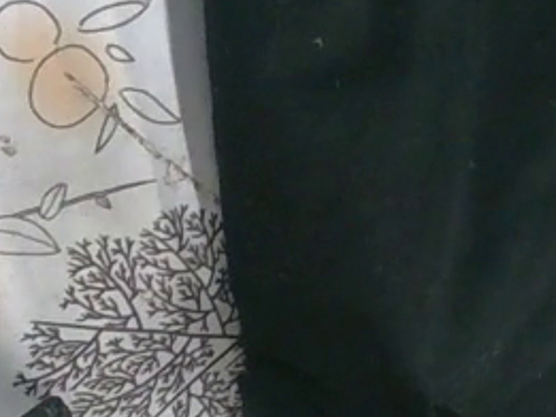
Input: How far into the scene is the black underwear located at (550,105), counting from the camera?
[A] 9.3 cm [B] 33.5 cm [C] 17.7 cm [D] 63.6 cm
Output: C
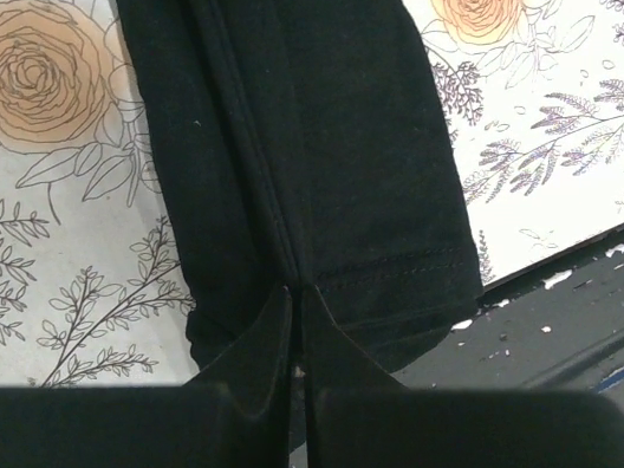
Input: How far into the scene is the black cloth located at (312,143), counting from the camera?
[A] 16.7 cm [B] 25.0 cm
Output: A
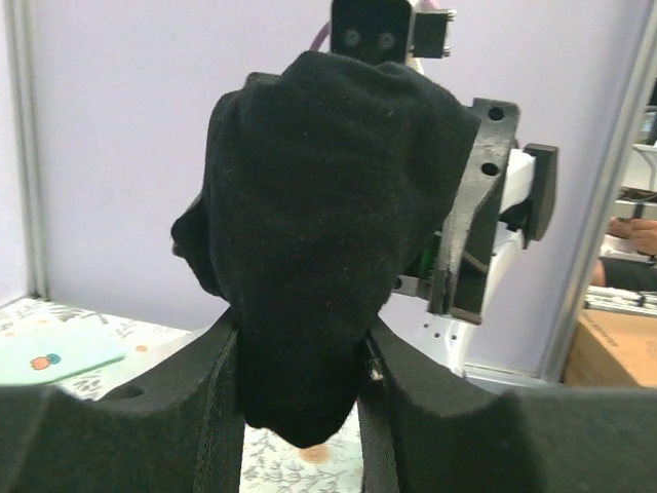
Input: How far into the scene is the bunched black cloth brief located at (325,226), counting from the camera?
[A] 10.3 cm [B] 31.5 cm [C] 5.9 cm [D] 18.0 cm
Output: A
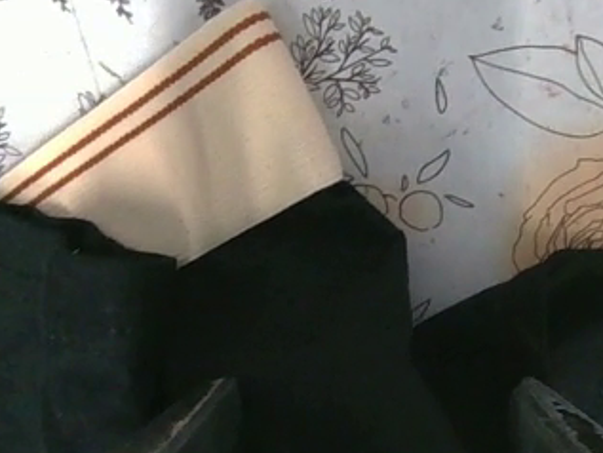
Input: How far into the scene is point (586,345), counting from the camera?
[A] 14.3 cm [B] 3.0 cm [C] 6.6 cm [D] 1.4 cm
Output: A
